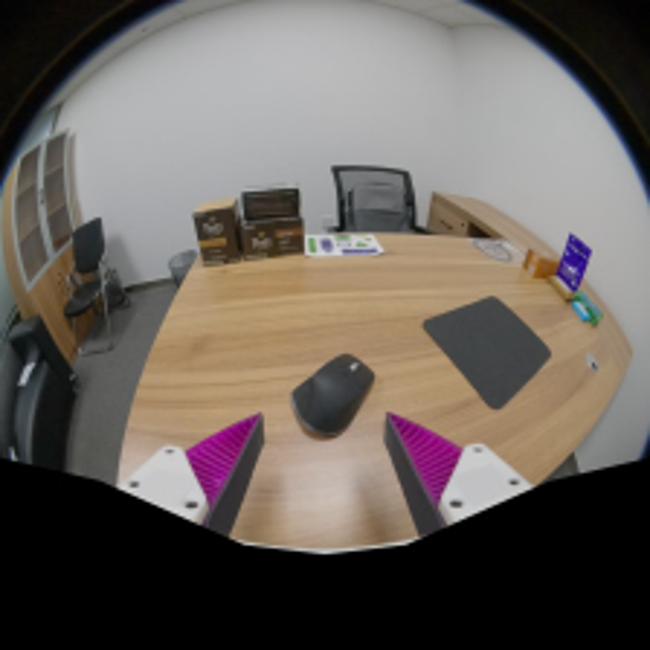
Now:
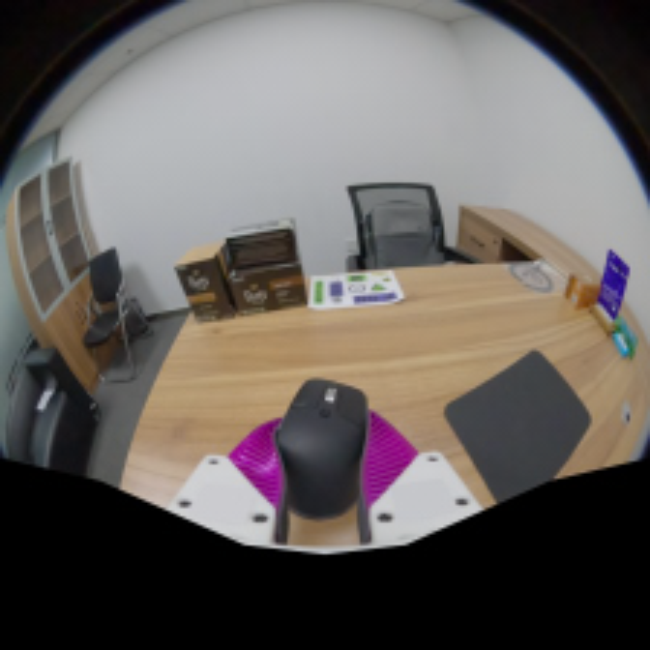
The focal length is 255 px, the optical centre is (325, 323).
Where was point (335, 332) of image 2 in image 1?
[329, 272]
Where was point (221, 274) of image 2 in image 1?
[234, 222]
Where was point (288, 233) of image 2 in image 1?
[295, 192]
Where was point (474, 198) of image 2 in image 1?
[446, 187]
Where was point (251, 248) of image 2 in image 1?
[262, 202]
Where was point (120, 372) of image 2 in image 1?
[98, 343]
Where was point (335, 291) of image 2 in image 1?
[325, 245]
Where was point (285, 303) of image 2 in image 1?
[286, 250]
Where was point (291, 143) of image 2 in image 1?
[280, 125]
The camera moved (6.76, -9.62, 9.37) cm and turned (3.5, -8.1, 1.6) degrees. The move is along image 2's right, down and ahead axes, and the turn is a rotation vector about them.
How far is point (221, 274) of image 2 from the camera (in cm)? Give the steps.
Match in image 1: (234, 222)
Lens distortion: too large to triangulate
Depth ≈ 46.8 cm
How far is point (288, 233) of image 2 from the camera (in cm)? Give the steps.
Match in image 1: (295, 192)
Lens distortion: too large to triangulate
Depth ≈ 45.0 cm
